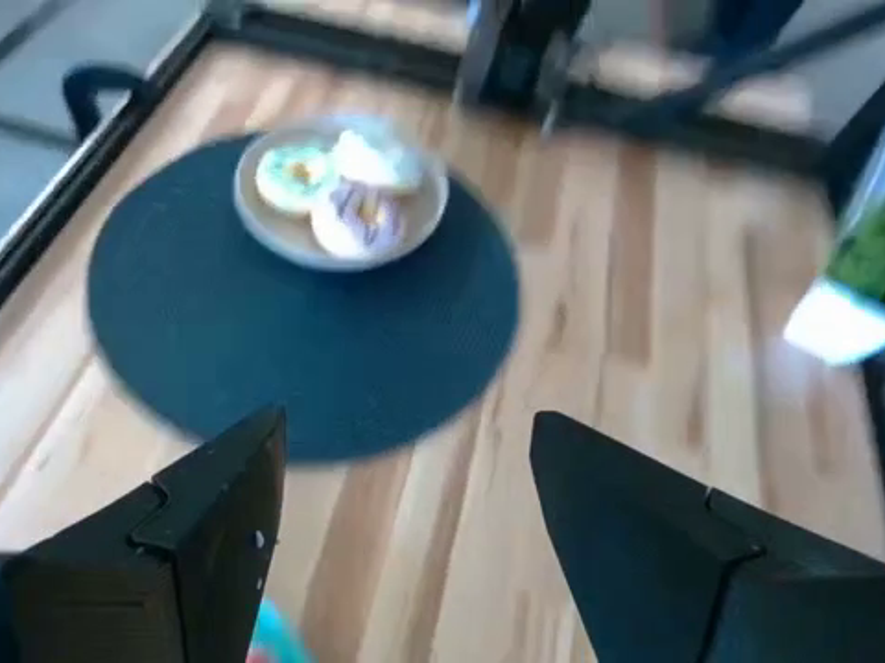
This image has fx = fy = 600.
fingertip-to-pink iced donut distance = 42.5 centimetres
